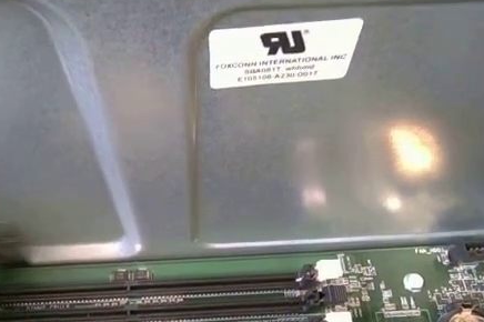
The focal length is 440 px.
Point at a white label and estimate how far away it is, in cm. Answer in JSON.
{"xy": [291, 51], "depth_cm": 8.9}
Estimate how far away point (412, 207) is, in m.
0.160
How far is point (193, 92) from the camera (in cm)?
9.9
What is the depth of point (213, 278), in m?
0.183
